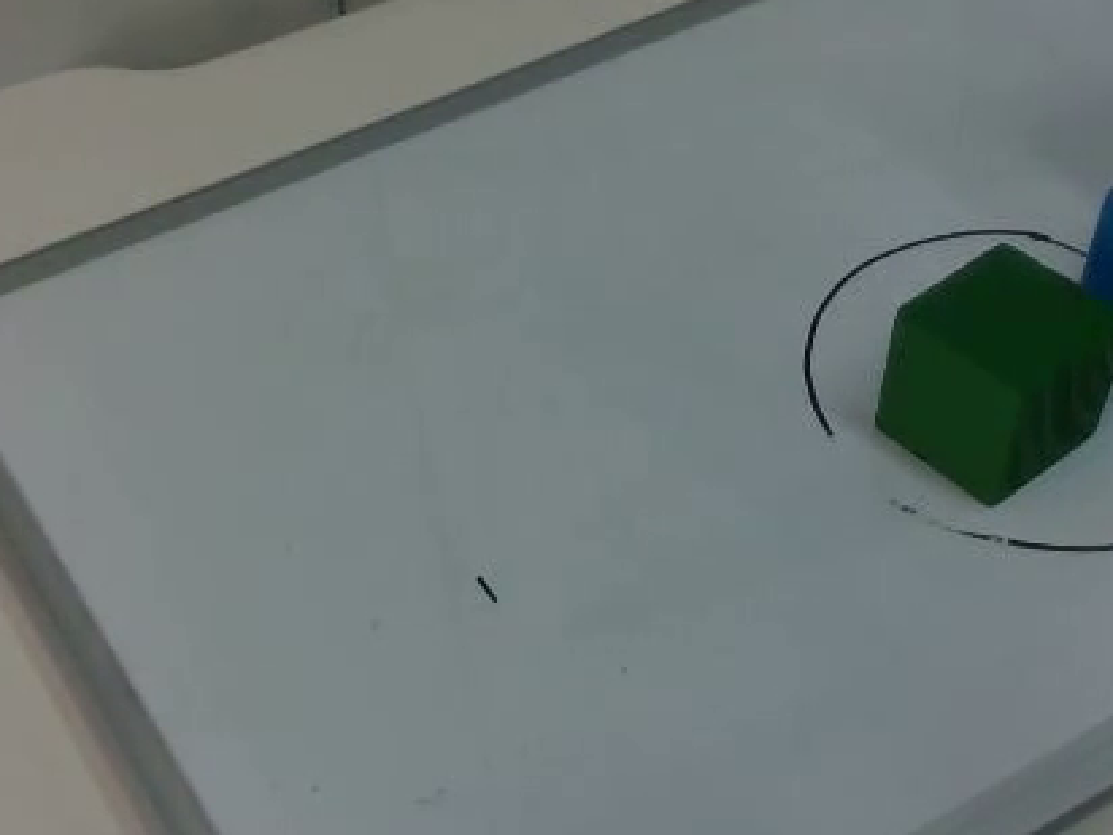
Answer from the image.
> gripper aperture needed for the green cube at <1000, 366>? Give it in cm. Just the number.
7.4
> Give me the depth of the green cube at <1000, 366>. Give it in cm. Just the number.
48.3
